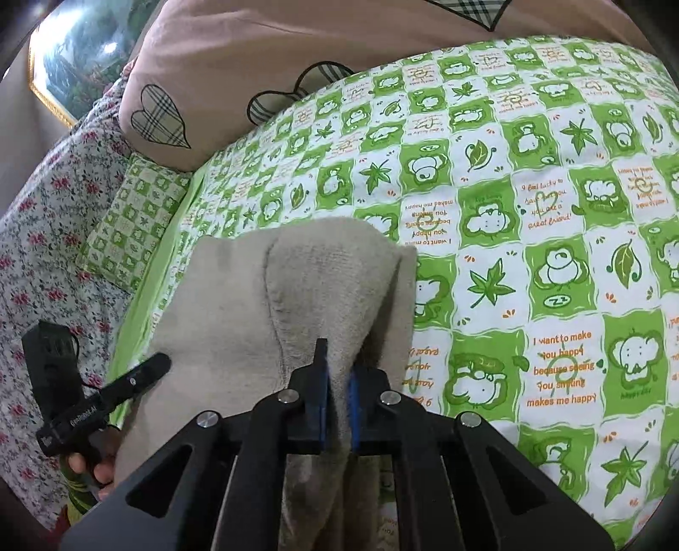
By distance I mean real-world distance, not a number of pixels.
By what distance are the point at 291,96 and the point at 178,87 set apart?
0.714 feet

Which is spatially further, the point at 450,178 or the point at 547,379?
the point at 450,178

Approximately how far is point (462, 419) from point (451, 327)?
2.55 inches

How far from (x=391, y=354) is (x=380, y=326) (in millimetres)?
15

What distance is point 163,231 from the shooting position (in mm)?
514

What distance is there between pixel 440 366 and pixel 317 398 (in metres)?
0.070

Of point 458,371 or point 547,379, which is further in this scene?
point 458,371

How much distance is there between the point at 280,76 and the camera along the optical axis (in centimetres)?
28.5

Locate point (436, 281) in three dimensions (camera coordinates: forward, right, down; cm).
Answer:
(14.0, 5.4, -0.1)

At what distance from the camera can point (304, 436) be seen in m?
0.065

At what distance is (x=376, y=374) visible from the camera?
94 mm

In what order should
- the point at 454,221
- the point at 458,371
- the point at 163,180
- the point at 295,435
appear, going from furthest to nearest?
the point at 163,180 > the point at 454,221 > the point at 458,371 > the point at 295,435

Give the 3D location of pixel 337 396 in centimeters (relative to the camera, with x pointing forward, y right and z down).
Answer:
(9.2, -0.1, 4.2)

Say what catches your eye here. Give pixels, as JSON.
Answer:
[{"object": "floral cloth", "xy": [51, 237]}]

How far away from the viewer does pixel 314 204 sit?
0.215 m

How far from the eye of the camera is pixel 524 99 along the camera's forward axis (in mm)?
127

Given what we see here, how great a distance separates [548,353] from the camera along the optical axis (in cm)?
8.5

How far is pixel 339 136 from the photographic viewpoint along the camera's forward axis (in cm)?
23.3
